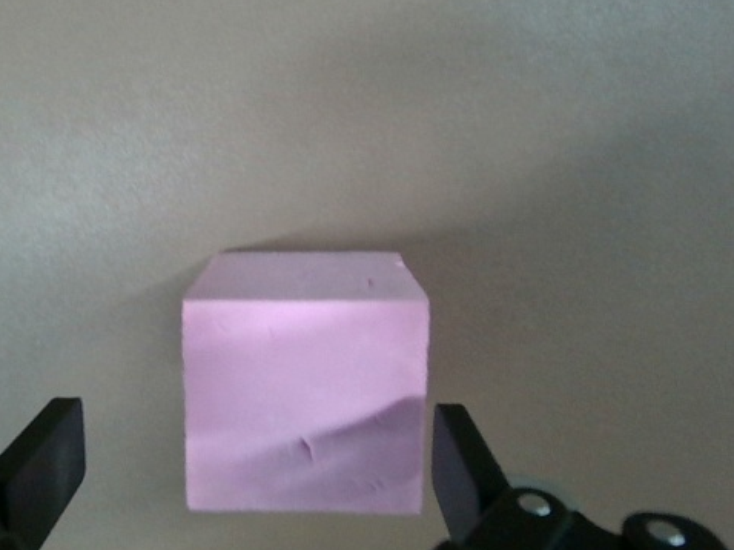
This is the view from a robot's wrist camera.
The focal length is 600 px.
**Question:** What's the left-right and up-down distance between where the gripper is pointing and the pink block @ column 307, row 383?
**Answer:** 0.5 inches right, 0.7 inches up.

**Question:** I want to know how far the pink block @ column 307, row 383 is from the camera.
**Answer:** ~6.1 inches.

